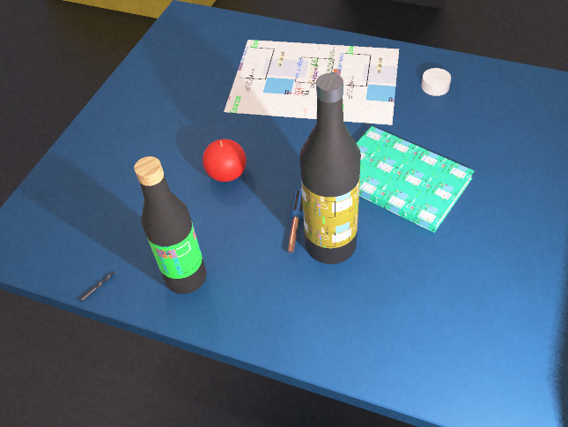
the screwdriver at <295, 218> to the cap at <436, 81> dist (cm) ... 38
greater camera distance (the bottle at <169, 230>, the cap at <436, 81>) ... cap
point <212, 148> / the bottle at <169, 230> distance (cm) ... 23
